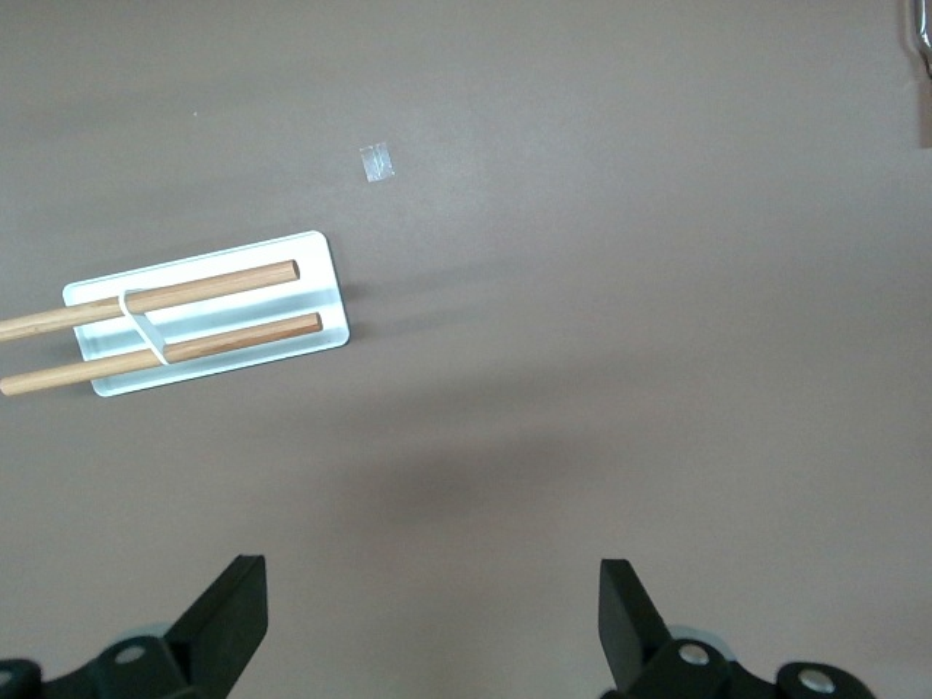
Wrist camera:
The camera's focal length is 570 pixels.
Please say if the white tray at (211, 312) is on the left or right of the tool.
I'm going with left.
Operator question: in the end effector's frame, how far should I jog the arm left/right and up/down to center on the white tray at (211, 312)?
Shift 22.5 cm to the left and 7.1 cm up.
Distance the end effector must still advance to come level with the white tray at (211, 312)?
35.3 cm or so.
